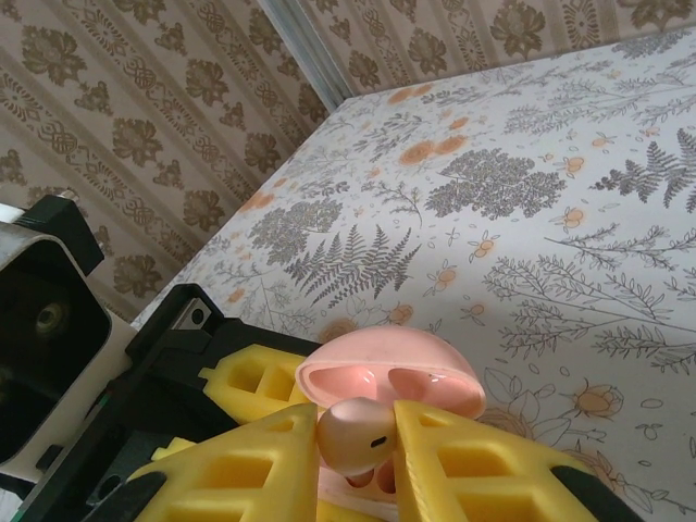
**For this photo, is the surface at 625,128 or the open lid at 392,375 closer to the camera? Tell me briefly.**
Closer: the open lid at 392,375

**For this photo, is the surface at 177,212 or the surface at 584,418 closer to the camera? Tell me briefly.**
Closer: the surface at 584,418

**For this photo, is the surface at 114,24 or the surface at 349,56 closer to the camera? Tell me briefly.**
Closer: the surface at 114,24

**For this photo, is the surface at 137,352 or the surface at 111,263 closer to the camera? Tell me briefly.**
Closer: the surface at 137,352

